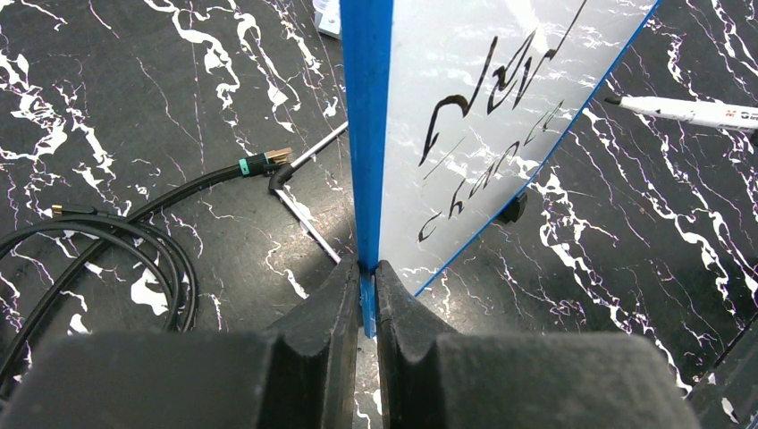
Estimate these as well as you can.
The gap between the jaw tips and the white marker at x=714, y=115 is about 16.5 cm.
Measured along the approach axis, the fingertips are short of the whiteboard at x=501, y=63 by 0.9 cm.
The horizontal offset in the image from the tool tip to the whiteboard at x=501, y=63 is 3.5 cm right.
